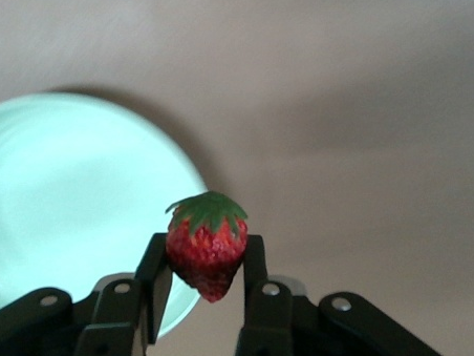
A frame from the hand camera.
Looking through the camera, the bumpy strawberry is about 5.4 inches away.
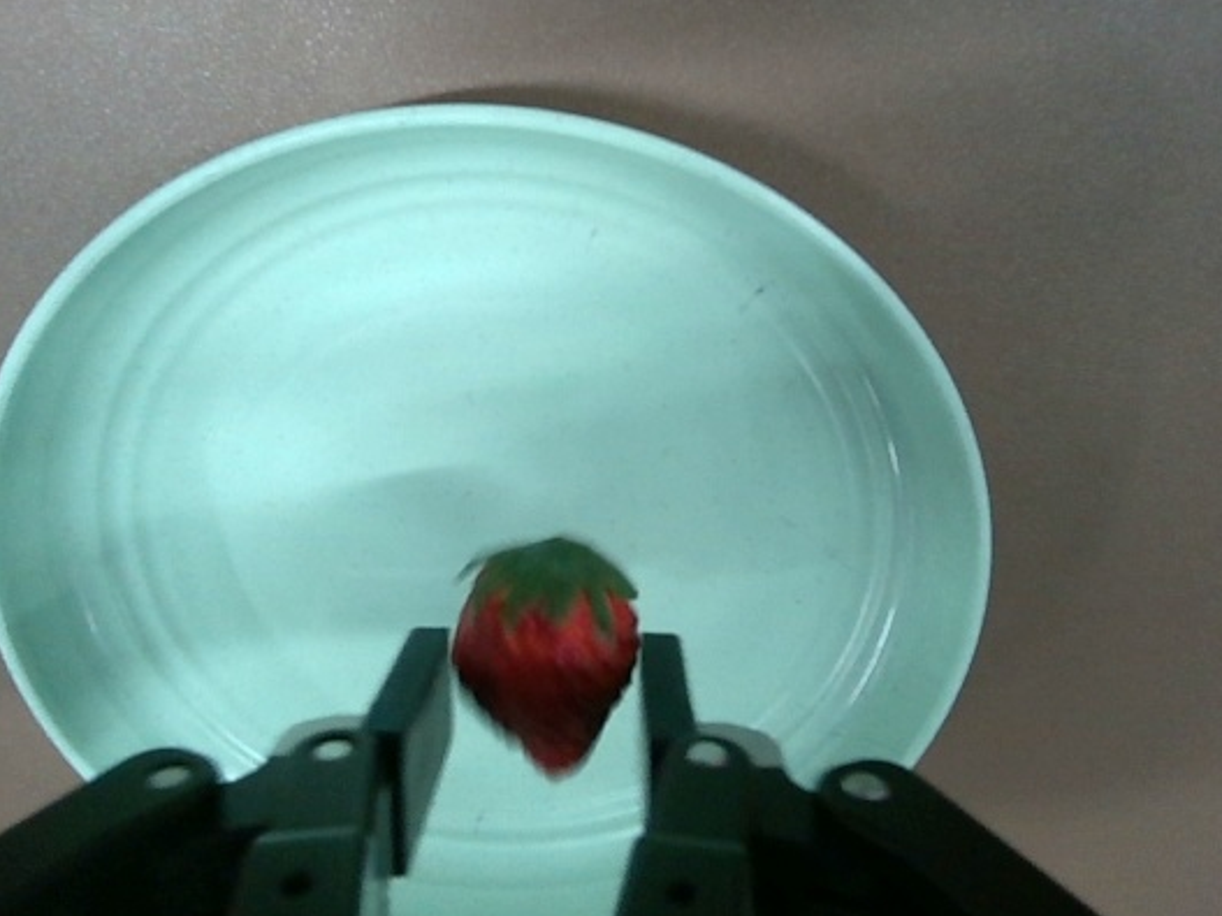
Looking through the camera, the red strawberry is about 5.5 inches away.
